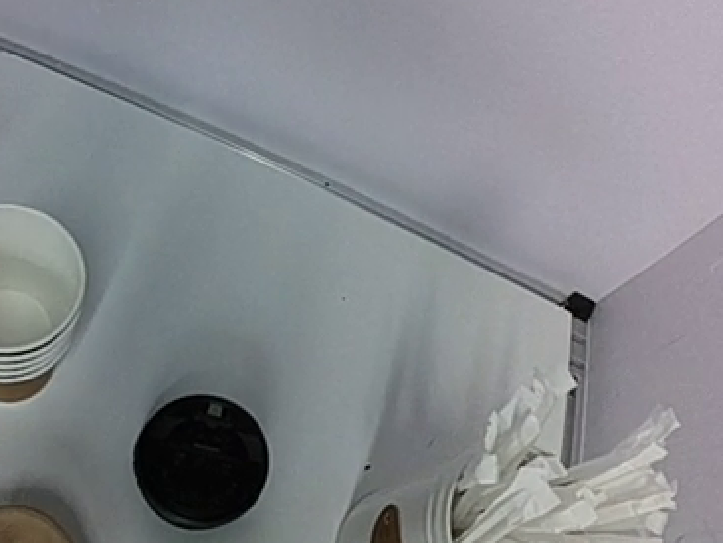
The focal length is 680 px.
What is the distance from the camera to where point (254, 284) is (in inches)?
21.79

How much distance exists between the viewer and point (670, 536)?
48.0 centimetres

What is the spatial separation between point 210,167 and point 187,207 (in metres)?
0.05

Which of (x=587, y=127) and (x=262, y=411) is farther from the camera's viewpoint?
(x=587, y=127)

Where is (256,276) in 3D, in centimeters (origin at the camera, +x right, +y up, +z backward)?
(-8.6, -0.4, -55.6)

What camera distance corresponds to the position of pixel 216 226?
0.56m

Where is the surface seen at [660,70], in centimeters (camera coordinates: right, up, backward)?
(23.9, 15.4, -48.9)

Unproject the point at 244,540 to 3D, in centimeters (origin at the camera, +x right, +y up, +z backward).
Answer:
(-7.8, -18.9, -44.9)

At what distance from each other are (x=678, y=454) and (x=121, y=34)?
0.60 metres

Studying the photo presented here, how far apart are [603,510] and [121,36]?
0.53 meters

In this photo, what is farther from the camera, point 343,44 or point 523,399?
point 343,44

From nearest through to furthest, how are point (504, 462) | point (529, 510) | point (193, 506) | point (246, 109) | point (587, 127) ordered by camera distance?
1. point (529, 510)
2. point (504, 462)
3. point (193, 506)
4. point (587, 127)
5. point (246, 109)

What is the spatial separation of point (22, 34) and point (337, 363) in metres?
0.43

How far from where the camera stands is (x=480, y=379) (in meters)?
0.61

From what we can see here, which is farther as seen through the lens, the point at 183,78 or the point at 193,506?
the point at 183,78

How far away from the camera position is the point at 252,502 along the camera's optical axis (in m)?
0.43

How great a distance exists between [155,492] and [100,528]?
51mm

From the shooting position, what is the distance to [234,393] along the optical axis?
0.50 meters

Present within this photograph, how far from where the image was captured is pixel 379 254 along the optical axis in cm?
62.4

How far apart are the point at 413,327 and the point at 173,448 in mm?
254

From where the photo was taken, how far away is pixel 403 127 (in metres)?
0.59

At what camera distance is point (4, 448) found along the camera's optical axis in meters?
0.41

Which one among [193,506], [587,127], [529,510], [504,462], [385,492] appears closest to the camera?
[529,510]
